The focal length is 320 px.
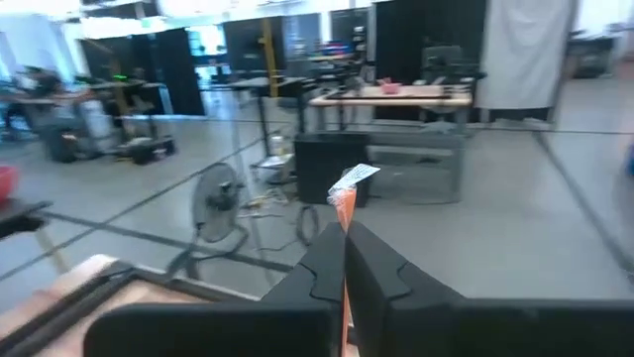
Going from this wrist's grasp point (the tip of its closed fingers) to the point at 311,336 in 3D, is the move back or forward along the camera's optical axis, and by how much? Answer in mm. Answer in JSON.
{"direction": "back", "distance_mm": 74}

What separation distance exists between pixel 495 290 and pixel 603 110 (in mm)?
3984

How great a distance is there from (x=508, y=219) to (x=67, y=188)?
443.8 centimetres

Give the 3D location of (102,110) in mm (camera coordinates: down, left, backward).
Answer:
(-1018, 3102, -4652)

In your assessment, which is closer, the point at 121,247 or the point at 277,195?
the point at 121,247

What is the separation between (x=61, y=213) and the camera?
9.980 feet

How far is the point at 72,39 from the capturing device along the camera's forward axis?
4487 millimetres

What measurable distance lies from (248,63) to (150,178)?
70.21 inches

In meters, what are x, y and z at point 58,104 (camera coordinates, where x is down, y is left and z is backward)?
(-1.051, 3.557, -4.418)

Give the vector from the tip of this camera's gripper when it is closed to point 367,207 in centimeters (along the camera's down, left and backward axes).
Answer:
(21.1, -42.6, -258.8)

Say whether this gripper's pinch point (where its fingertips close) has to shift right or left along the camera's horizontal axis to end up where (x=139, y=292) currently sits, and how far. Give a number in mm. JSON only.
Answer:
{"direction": "left", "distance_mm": 385}

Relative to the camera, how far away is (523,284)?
69.49 inches

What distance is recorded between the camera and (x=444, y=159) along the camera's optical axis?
9.066 feet

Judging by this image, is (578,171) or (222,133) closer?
(578,171)

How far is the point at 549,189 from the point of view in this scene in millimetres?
2710

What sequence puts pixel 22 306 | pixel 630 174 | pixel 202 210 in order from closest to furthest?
pixel 22 306, pixel 202 210, pixel 630 174

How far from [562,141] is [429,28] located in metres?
2.057

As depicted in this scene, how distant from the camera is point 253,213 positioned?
2725 mm

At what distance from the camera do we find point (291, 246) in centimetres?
226.1

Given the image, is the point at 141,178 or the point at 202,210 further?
the point at 141,178

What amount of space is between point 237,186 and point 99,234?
1.319 meters

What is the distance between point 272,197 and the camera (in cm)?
296.5

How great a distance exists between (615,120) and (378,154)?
3206 millimetres

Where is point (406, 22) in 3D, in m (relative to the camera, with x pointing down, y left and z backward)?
(-1.732, -1.007, -3.504)

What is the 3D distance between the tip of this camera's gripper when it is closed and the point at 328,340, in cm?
7.4

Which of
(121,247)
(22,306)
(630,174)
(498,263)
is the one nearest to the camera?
(22,306)

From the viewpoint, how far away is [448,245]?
2.132m
